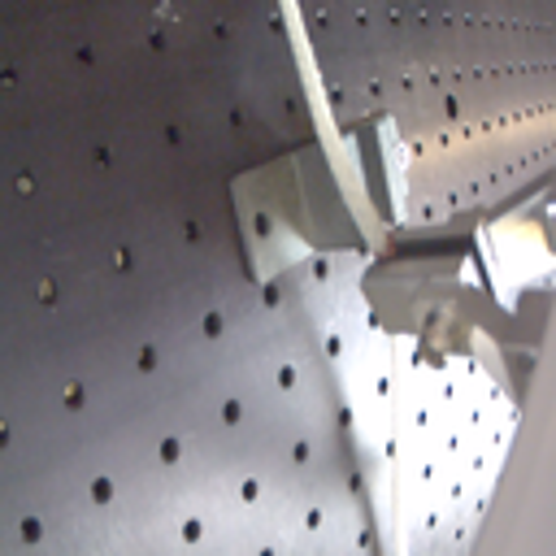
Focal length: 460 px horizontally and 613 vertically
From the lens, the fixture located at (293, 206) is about 17 centimeters away.
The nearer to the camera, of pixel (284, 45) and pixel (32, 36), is pixel (32, 36).
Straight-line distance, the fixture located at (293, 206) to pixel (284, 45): 5 centimeters.
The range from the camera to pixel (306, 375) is 18 centimeters.
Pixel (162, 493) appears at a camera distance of 14 centimeters.
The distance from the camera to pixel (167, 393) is 14 centimeters.
